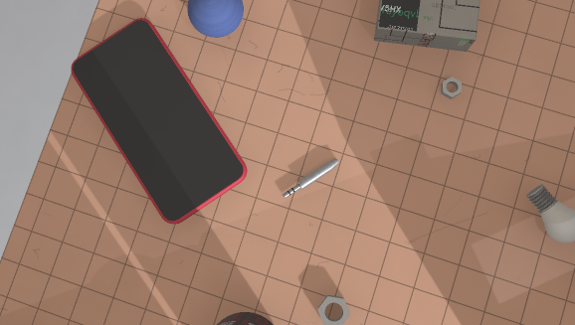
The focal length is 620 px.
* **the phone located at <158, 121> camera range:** 44.2 cm
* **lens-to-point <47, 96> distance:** 114.0 cm
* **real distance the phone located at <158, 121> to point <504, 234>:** 25.4 cm
